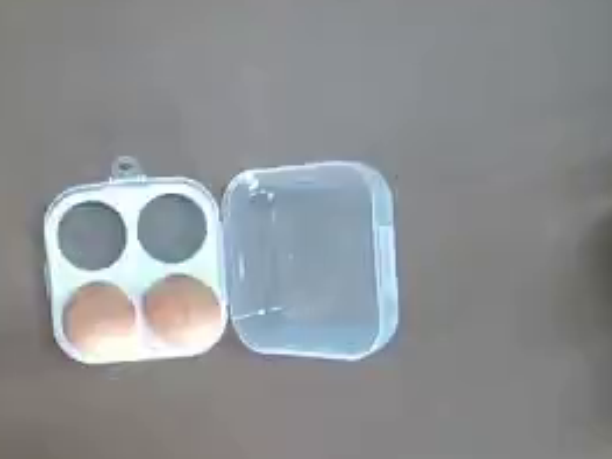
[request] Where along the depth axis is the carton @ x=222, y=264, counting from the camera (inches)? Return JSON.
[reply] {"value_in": 20.7}
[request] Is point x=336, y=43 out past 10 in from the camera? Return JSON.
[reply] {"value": true}
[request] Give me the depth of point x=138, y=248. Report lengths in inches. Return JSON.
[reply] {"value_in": 20.5}
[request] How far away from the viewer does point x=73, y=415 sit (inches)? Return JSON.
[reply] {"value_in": 21.2}
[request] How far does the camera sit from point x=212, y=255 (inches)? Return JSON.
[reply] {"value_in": 20.7}
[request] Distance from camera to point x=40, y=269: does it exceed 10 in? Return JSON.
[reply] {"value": true}
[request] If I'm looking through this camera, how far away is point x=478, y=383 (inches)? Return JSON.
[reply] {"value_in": 23.2}
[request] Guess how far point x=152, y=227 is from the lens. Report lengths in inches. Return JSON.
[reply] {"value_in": 20.7}
